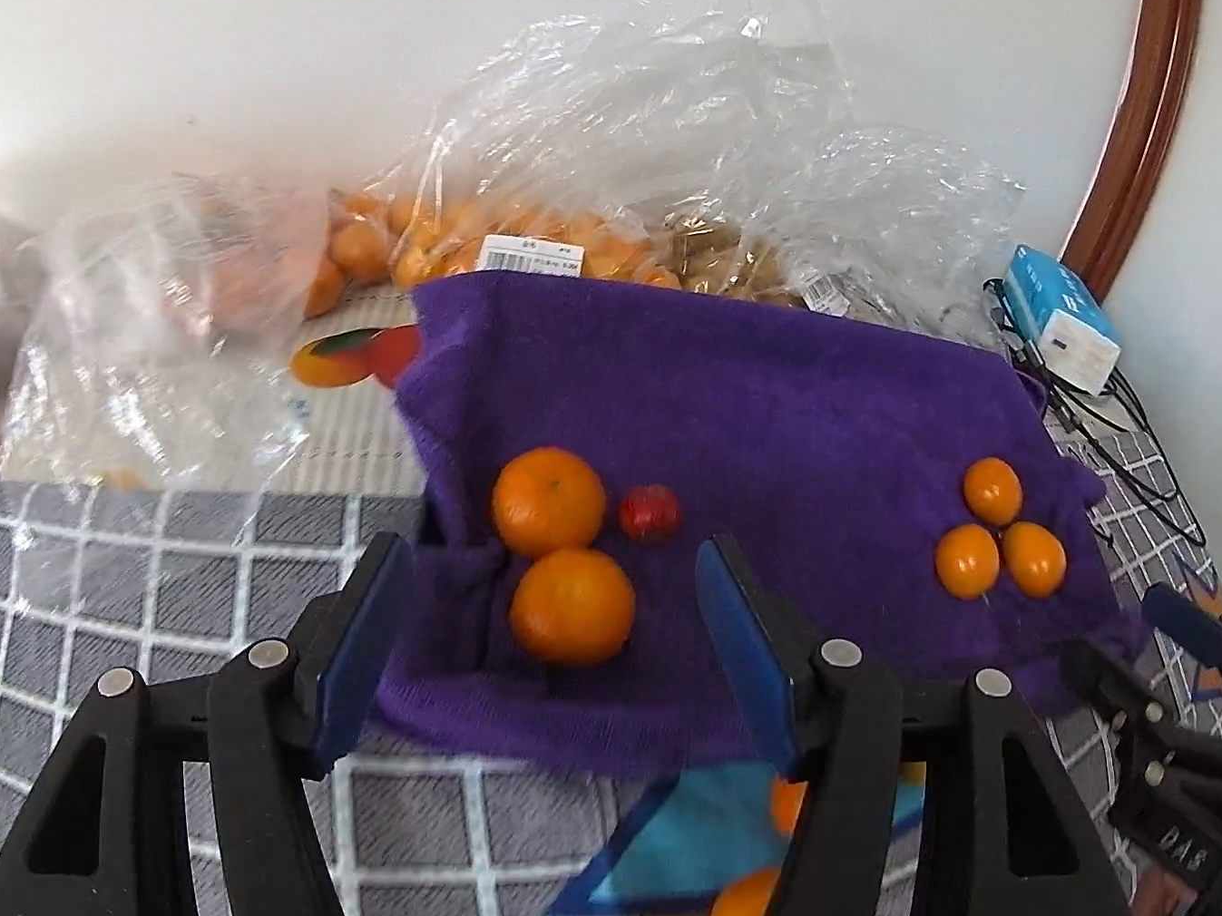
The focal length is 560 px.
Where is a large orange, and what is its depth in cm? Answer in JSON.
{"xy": [551, 501], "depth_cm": 18.6}
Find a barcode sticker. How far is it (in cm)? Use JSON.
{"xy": [530, 255], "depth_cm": 29.0}
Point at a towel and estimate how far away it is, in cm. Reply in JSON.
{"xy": [823, 440], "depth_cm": 25.2}
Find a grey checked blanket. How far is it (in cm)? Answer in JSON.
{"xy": [450, 852], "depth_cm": 12.7}
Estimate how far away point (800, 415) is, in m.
0.26
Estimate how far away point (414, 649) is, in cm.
14.3
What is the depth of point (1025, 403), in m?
0.25
